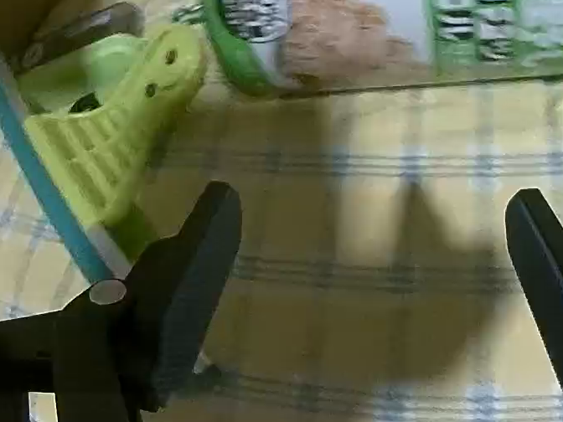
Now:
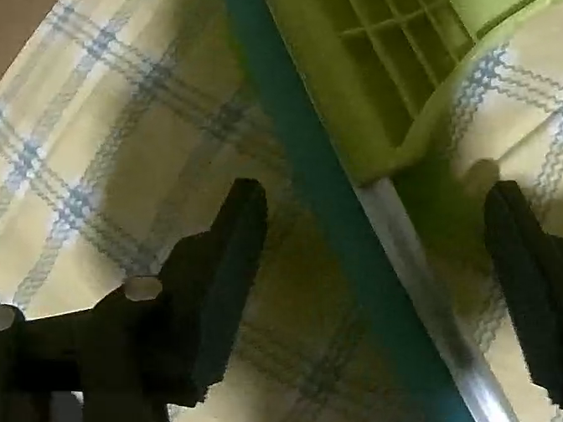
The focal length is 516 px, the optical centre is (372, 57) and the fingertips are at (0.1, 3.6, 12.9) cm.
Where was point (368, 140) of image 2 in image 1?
[86, 207]
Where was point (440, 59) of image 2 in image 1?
[123, 159]
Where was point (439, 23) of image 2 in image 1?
[121, 140]
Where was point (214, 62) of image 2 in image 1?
[28, 198]
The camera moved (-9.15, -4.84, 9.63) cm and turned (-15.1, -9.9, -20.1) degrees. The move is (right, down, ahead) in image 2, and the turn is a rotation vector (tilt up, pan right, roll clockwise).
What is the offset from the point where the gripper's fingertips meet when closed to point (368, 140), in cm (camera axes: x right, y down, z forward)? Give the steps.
Same point in image 1: (86, 207)
Lens distortion: too large to triangulate
Depth ≈ 11.7 cm
Right of the camera = (x - centre x) × depth / focal length = (368 - 372) × 11.7 / 516 = -0.1 cm
Down from the camera = (y - centre y) × depth / focal length = (140 - 57) × 11.7 / 516 = 1.9 cm
Offset = (right, down, depth) - fingertips = (-0.1, 1.9, 11.7) - (0.1, 3.6, 12.9) = (-0.2, -1.7, -1.2) cm
If I closed now, would that point be between the fingertips? no
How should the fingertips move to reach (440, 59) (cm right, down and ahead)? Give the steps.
Same point in image 1: (123, 159)
Lens distortion: too large to triangulate
Depth ≈ 13.7 cm
Right of the camera = (x - centre x) × depth / focal length = (440 - 372) × 13.7 / 516 = 1.8 cm
Down from the camera = (y - centre y) × depth / focal length = (59 - 57) × 13.7 / 516 = 0.1 cm
Offset = (right, down, depth) - fingertips = (1.8, 0.1, 13.7) - (0.1, 3.6, 12.9) = (1.7, -3.5, 0.8) cm
If I closed now, would that point be between the fingertips? no
